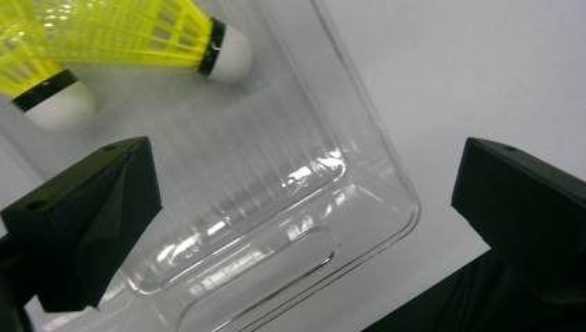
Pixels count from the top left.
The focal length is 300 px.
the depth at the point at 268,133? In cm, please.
Approximately 17.7 centimeters
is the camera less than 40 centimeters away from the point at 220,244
Yes
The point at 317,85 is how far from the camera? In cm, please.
Approximately 17.6 centimeters
